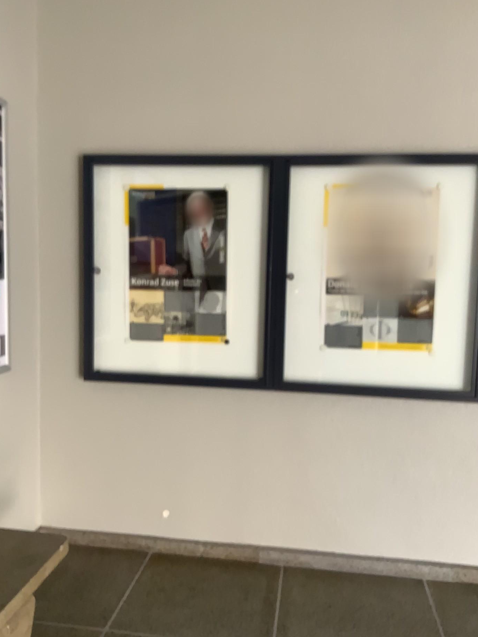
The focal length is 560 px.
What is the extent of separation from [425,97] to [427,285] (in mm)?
849

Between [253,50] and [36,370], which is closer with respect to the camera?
[253,50]

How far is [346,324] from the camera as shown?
2.70 metres

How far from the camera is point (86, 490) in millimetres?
2963

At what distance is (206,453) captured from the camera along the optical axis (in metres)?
2.86

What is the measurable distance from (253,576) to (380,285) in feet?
4.92

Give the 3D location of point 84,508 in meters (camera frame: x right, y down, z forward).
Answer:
(-0.82, 1.00, 2.97)

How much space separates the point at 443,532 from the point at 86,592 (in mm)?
1688

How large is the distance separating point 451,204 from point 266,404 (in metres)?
1.28

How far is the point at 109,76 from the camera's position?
275 centimetres

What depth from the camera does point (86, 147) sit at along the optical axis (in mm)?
2798

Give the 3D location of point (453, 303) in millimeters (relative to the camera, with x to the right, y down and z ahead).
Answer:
(991, -70, 2606)

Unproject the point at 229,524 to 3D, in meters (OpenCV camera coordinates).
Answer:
(-0.05, 1.05, 2.88)

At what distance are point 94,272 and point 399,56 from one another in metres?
1.75

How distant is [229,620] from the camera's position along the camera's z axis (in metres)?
2.35

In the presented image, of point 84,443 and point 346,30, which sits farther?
point 84,443

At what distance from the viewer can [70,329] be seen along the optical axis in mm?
2895

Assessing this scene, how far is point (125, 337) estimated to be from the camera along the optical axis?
285 centimetres

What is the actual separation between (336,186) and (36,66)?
159 cm

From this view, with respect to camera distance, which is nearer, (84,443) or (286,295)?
(286,295)

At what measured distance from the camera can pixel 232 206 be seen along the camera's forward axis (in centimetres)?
273
